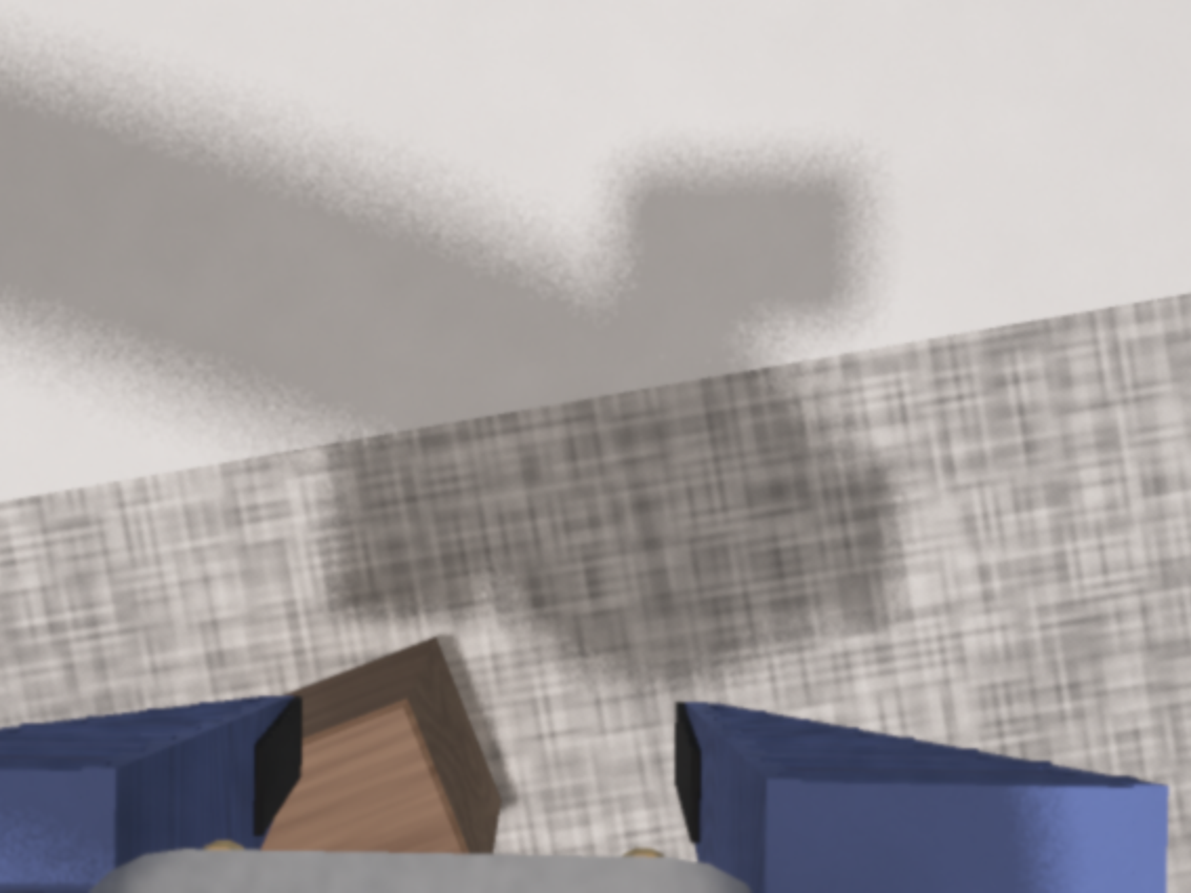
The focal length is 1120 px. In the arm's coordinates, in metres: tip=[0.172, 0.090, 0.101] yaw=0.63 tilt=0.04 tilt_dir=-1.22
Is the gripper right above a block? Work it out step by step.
Block: pixel (389, 763)
Where the gripper would land: (525, 564)
Gap right in the image ≈ -0.026 m
Gap up in the image ≈ -0.032 m
Image right, in the arm's axes = (cos(yaw), sin(yaw)) = (cos(0.63), sin(0.63)) = (0.808, 0.589)
Image up, in the arm's axes = (-sin(yaw), cos(yaw)) = (-0.589, 0.808)
Move = gap right · image right + gap up · image up = -0.026 · (0.808, 0.589) + (-0.032) · (-0.589, 0.808) = (-0.002, -0.041) m
Target = tip + move = (0.172, 0.090) + (-0.002, -0.041) = (0.170, 0.049) m
Length of the move = √((-0.002)² + (-0.041)²) = 0.041 m
Lined up (within 0.02 m)? 0.041 ≥ 0.02, so no
